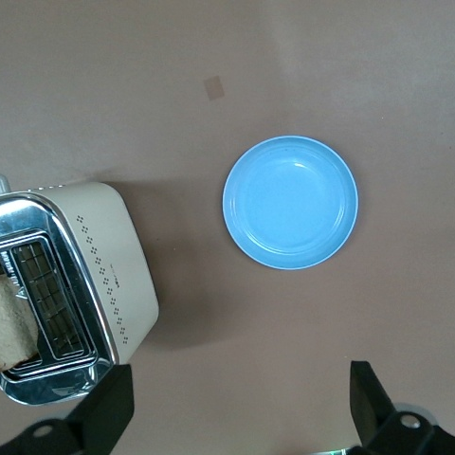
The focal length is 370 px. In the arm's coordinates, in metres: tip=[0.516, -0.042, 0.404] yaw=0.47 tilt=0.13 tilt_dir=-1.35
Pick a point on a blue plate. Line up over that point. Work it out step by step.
Blue plate: at (290, 201)
Where the gripper would land: (268, 215)
Error right in the image ≈ 0.033 m
Error up in the image ≈ 0.020 m
Image right, in the arm's axes = (cos(yaw), sin(yaw)) = (cos(0.47), sin(0.47)) = (0.892, 0.453)
Image up, in the arm's axes = (-sin(yaw), cos(yaw)) = (-0.453, 0.892)
Move = error right · image right + error up · image up = 0.033 · (0.892, 0.453) + 0.020 · (-0.453, 0.892) = (0.020, 0.033) m
Target = tip + move = (0.516, -0.042) + (0.020, 0.033) = (0.536, -0.009) m
Distance to move = √(0.020² + 0.033²) = 0.039 m
Lined up already (within 0.02 m)? 0.039 ≥ 0.02, so no
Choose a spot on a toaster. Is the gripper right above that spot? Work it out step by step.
Toaster: at (65, 242)
Where the gripper would land: (268, 215)
Error right in the image ≈ -0.215 m
Error up in the image ≈ 0.005 m (as if seen from straight overhead; perspective puts the point's pixel below the landing spot)
Image right, in the arm's axes = (cos(yaw), sin(yaw)) = (cos(0.47), sin(0.47)) = (0.892, 0.453)
Image up, in the arm's axes = (-sin(yaw), cos(yaw)) = (-0.453, 0.892)
Move = error right · image right + error up · image up = -0.215 · (0.892, 0.453) + 0.005 · (-0.453, 0.892) = (-0.194, -0.093) m
Target = tip + move = (0.516, -0.042) + (-0.194, -0.093) = (0.322, -0.135) m
Distance to move = √((-0.194)² + (-0.093)²) = 0.215 m
Lined up (within 0.02 m)? 0.215 ≥ 0.02, so no
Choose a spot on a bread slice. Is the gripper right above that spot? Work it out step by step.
Bread slice: at (0, 332)
Where the gripper would land: (268, 215)
Error right in the image ≈ -0.290 m
Error up in the image ≈ -0.090 m
Image right, in the arm's axes = (cos(yaw), sin(yaw)) = (cos(0.47), sin(0.47)) = (0.892, 0.453)
Image up, in the arm's axes = (-sin(yaw), cos(yaw)) = (-0.453, 0.892)
Move = error right · image right + error up · image up = -0.290 · (0.892, 0.453) + (-0.090) · (-0.453, 0.892) = (-0.218, -0.212) m
Target = tip + move = (0.516, -0.042) + (-0.218, -0.212) = (0.298, -0.254) m
Distance to move = √((-0.218)² + (-0.212)²) = 0.304 m
Lined up (within 0.02 m)? 0.304 ≥ 0.02, so no
